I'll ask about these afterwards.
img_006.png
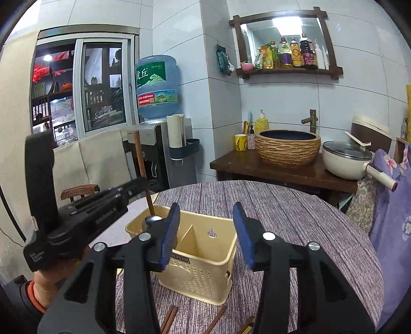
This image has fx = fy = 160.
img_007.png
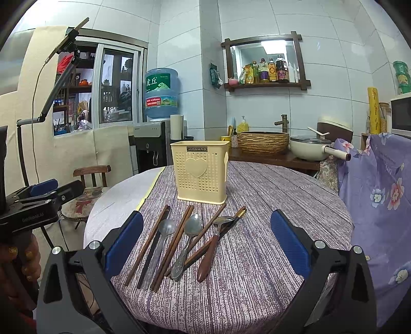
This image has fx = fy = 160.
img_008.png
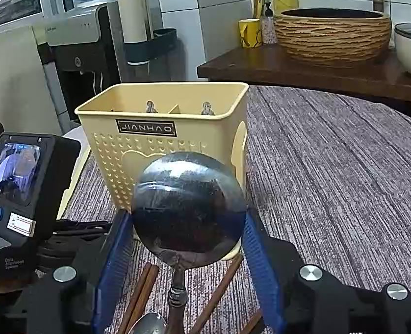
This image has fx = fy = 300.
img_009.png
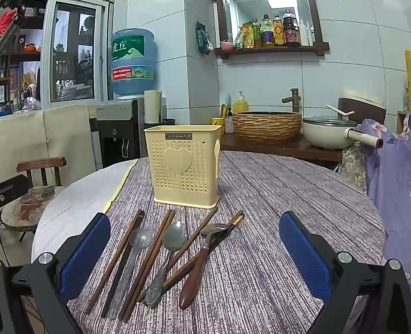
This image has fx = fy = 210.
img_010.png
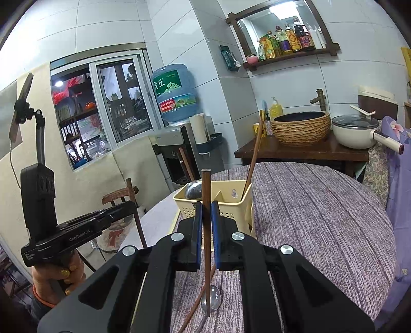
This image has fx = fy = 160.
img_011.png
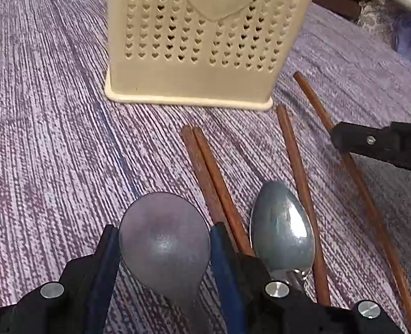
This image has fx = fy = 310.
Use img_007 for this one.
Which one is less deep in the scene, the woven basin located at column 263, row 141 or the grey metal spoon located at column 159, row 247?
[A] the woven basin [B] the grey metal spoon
[B]
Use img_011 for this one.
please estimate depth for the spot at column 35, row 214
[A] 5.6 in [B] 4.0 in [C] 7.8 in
[A]
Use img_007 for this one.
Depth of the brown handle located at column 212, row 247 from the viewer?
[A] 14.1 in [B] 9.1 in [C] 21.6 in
[B]
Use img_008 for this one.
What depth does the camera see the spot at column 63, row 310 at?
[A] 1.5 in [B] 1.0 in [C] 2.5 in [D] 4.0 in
[C]
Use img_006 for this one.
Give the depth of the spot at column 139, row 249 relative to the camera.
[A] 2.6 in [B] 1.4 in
[A]
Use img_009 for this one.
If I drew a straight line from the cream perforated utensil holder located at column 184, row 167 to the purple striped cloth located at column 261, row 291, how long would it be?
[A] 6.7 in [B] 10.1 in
[B]
